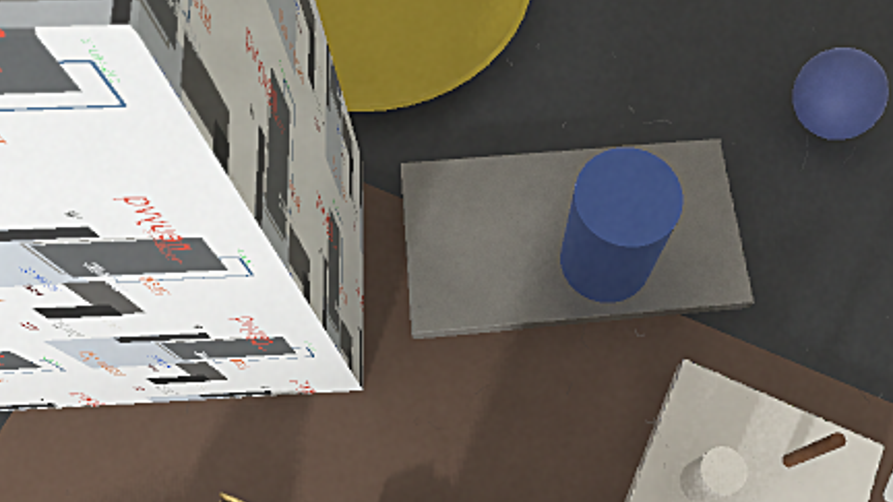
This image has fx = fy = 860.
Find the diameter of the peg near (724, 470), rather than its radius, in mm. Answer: 16 mm.
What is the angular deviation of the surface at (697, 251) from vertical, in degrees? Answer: 90°.
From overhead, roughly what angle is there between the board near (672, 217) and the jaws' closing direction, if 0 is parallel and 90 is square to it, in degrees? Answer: 7°.
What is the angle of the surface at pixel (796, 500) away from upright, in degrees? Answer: 90°.
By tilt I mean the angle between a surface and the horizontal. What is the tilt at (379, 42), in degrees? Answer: 0°.
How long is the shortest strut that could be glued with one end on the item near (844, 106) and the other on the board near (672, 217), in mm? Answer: 36 mm.
